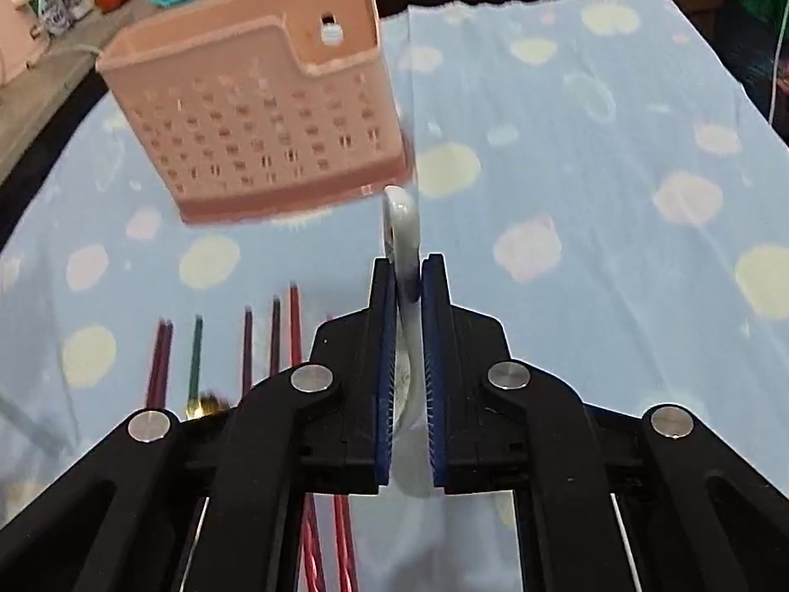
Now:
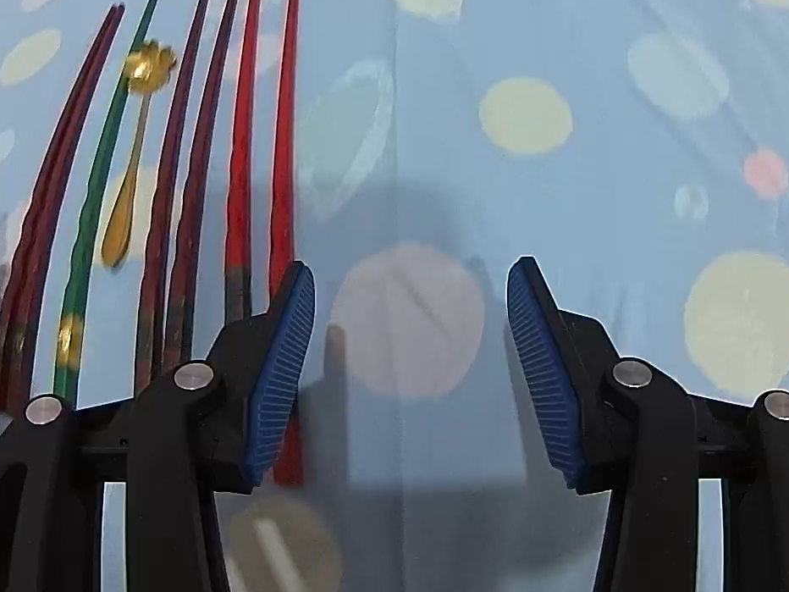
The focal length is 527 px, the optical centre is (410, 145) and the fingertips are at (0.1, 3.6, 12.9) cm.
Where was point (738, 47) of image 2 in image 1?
[731, 393]
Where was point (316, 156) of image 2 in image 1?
[368, 526]
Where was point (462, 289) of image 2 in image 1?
out of view
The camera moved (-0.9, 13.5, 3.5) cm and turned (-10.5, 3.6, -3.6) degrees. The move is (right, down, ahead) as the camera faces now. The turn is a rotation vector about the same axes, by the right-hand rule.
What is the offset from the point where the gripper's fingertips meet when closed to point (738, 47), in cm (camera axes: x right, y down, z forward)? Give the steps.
Match in image 1: (731, 393)
Lens distortion: too large to triangulate
Depth by eye ~ 20.1 cm
Right of the camera ~ 14.8 cm
Down from the camera ~ -4.4 cm
From the fingertips = (right, down, depth) - fingertips = (14.8, -4.4, 20.1) - (0.1, 3.6, 12.9) = (14.7, -8.0, 7.2) cm
If I closed now, would that point be between the fingertips? no
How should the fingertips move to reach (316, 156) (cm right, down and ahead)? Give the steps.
Match in image 1: (368, 526)
Lens distortion: too large to triangulate
Depth by eye ~ 19.0 cm
Right of the camera = (x - centre x) * depth / focal length = (316 - 410) * 19.0 / 527 = -3.4 cm
Down from the camera = (y - centre y) * depth / focal length = (156 - 145) * 19.0 / 527 = 0.4 cm
From the fingertips = (right, down, depth) - fingertips = (-3.4, 0.4, 19.0) - (0.1, 3.6, 12.9) = (-3.5, -3.2, 6.1) cm
If I closed now, would that point be between the fingertips? no
